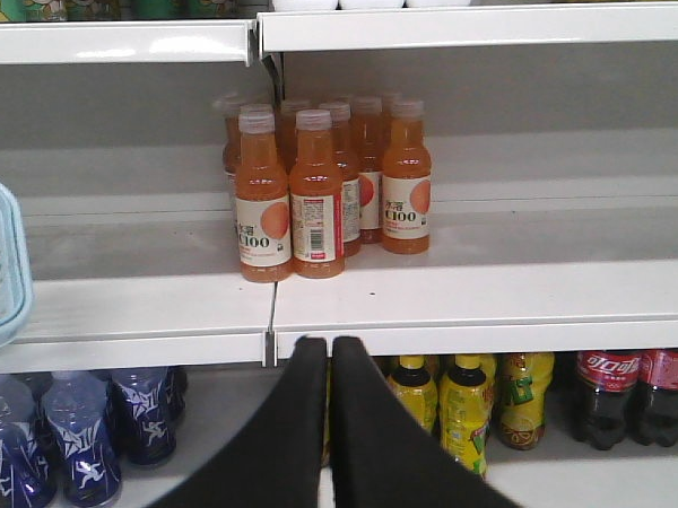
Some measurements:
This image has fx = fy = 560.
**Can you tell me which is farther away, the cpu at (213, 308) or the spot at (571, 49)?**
not in this picture

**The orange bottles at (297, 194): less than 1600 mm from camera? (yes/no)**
yes

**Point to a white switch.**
not in view

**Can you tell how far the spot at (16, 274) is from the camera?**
about 463 mm

